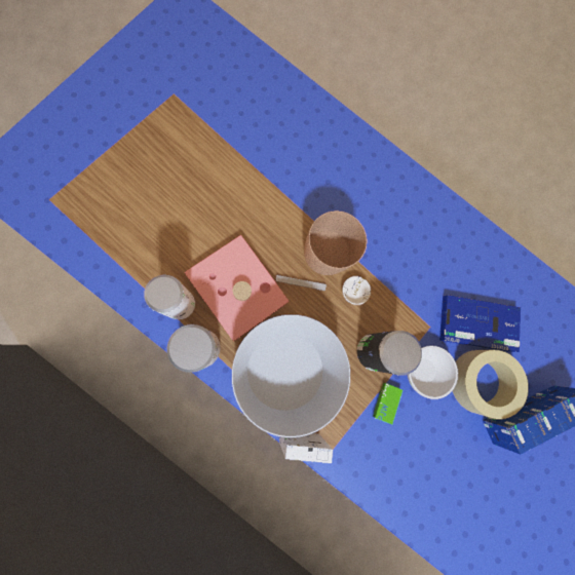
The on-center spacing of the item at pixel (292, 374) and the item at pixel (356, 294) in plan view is 7 inches.
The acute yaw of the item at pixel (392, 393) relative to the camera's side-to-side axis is 69°.
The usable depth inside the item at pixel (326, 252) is 3 inches.
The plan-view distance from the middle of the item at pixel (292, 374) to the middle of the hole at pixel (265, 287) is 6 inches.
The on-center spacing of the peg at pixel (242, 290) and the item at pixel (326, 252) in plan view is 7 inches.
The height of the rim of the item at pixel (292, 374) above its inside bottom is 4 inches.
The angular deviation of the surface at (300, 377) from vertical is 90°.
